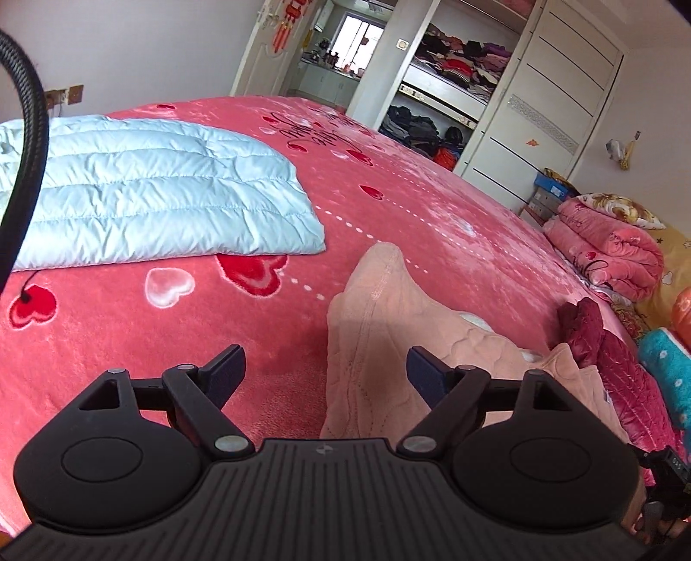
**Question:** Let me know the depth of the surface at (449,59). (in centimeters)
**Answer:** 187.8 cm

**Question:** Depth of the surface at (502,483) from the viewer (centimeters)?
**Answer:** 4.4 cm

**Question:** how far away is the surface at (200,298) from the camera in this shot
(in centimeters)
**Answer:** 21.7 cm

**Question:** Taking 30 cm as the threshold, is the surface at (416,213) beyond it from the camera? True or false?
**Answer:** true

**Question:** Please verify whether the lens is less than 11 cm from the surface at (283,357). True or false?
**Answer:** false

